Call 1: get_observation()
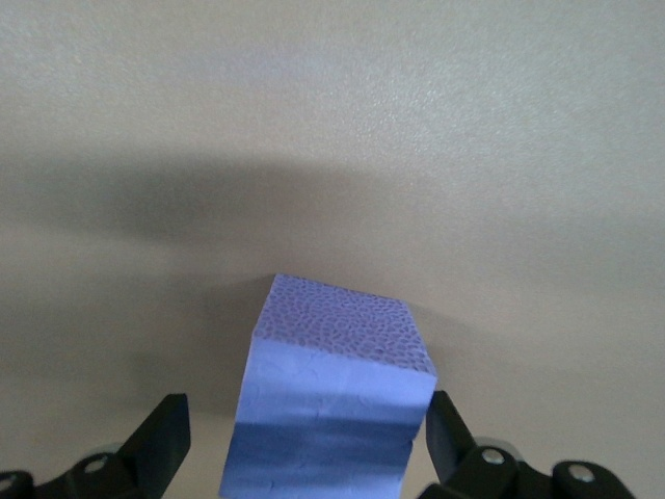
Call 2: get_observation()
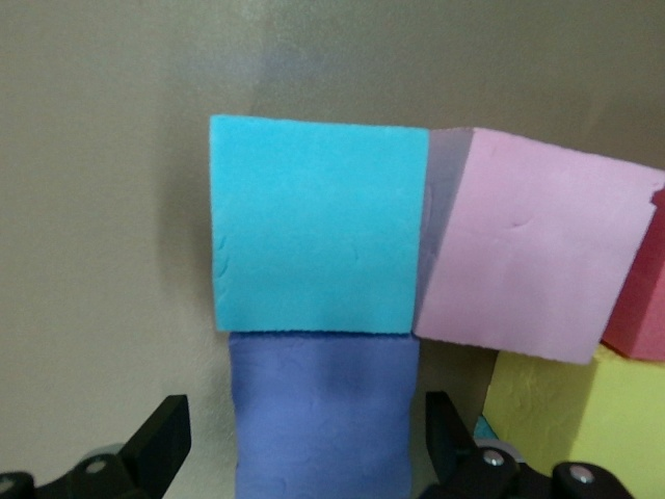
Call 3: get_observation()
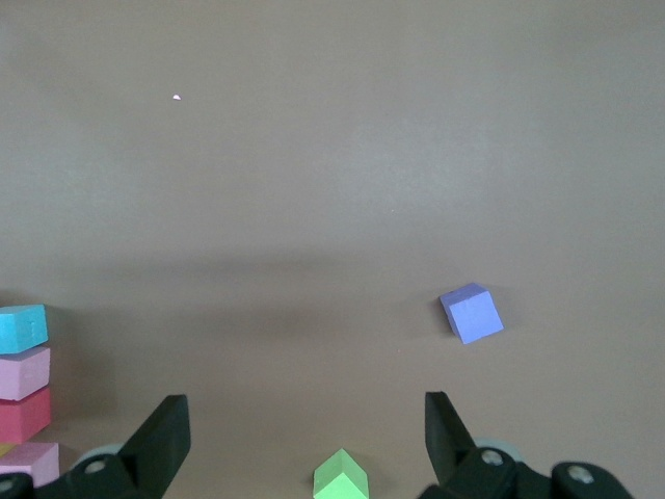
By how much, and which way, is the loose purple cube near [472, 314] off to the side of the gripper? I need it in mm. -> right 202
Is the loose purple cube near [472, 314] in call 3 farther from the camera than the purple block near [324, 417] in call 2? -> yes
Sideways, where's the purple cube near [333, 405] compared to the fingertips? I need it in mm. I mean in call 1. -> right 10
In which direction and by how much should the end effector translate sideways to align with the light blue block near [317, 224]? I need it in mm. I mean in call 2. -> right 6
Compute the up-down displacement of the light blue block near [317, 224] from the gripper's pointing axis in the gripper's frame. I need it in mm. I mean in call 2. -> up 73
